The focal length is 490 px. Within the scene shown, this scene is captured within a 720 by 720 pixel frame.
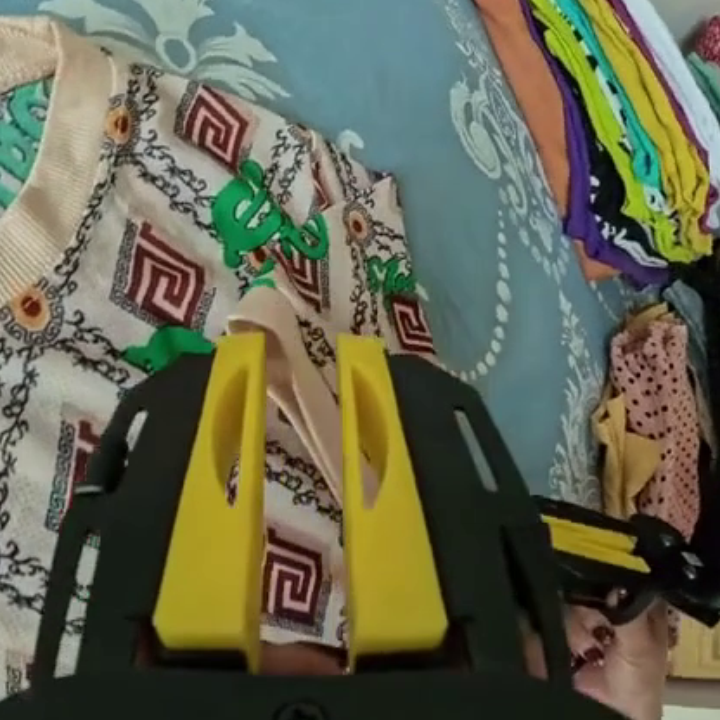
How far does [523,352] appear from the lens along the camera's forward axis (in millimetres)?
400

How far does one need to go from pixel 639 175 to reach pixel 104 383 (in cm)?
53.9

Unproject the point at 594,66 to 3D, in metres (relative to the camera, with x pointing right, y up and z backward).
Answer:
(0.285, 0.339, -0.479)

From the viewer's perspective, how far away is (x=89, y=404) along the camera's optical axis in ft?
0.506

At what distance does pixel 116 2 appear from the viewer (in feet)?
0.587

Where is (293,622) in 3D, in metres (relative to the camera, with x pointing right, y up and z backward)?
(-0.027, -0.118, -0.198)

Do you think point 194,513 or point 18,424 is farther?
point 18,424

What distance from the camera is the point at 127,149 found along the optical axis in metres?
0.176

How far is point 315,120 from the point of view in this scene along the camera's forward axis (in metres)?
0.266

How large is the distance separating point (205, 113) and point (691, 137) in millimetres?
494

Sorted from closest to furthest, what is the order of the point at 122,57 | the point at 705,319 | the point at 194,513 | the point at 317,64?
1. the point at 194,513
2. the point at 122,57
3. the point at 317,64
4. the point at 705,319

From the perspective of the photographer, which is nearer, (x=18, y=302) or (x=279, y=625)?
(x=18, y=302)

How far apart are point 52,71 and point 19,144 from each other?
0.036m

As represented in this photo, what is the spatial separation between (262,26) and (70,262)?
0.195 m

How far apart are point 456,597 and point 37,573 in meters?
0.142

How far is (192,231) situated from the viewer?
0.649 feet

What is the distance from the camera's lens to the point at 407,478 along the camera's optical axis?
0.085m

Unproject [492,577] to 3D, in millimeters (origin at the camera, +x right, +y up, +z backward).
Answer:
(21, -34, -71)

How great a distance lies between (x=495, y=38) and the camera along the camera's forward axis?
52.1cm

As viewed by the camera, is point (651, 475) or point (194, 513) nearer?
point (194, 513)

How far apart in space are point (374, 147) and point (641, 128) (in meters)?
0.351

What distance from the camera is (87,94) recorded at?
0.154 m

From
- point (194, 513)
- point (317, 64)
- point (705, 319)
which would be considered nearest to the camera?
point (194, 513)
